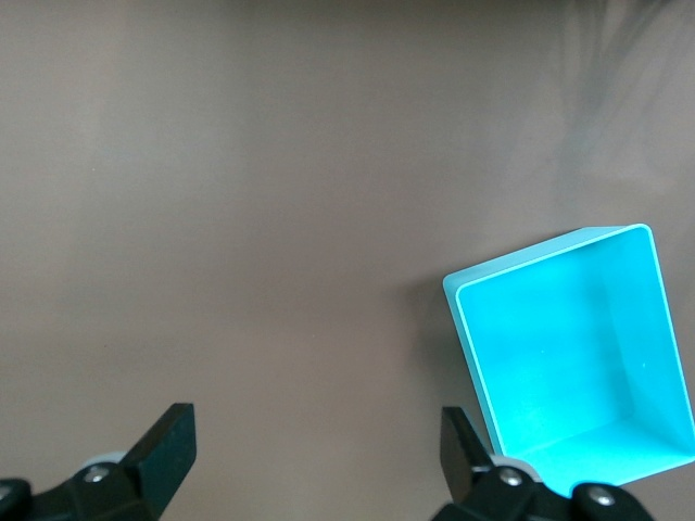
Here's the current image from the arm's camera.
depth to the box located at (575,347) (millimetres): 606
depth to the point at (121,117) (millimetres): 530
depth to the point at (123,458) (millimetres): 113
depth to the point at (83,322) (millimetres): 571
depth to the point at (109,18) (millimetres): 511
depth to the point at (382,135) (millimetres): 547
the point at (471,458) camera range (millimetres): 115
